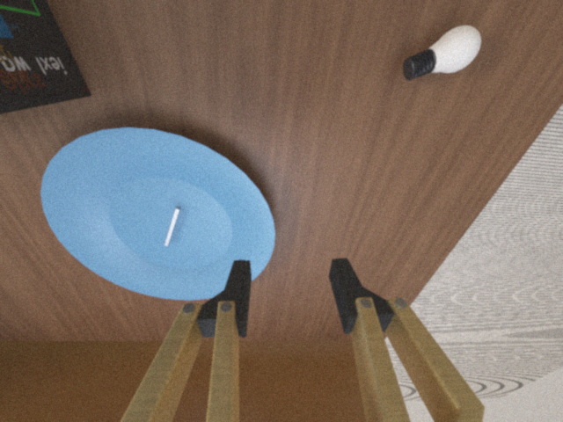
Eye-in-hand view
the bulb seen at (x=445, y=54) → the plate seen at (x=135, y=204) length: 258 millimeters
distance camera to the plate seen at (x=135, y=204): 200 millimeters
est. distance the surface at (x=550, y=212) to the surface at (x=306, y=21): 2202 millimeters
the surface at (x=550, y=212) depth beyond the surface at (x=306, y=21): 1309 millimeters
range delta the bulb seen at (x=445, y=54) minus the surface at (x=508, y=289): -1801 millimeters
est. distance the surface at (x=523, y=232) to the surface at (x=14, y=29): 2347 millimeters
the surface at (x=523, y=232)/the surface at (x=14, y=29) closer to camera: the surface at (x=14, y=29)
